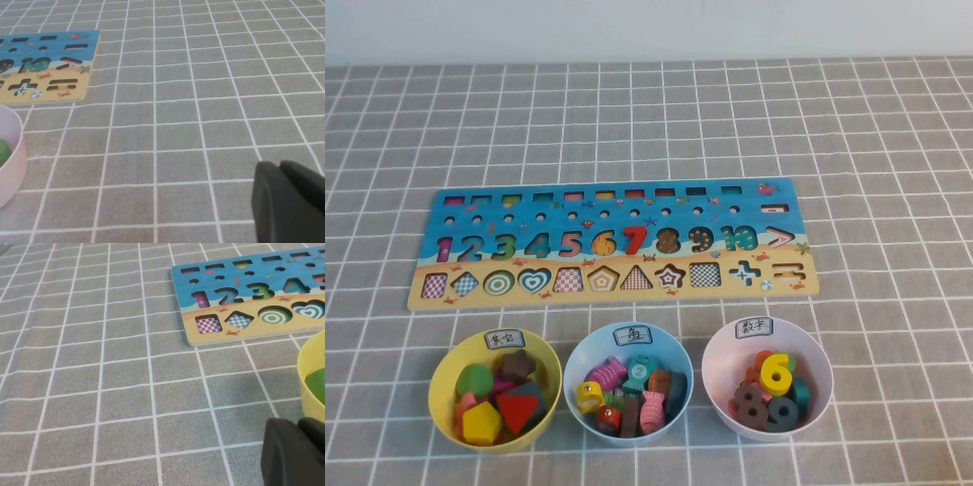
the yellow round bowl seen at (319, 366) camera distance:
10.3 inches
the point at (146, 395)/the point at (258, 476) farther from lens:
the point at (146, 395)
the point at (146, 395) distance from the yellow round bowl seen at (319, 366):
5.4 inches
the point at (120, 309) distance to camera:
14.8 inches
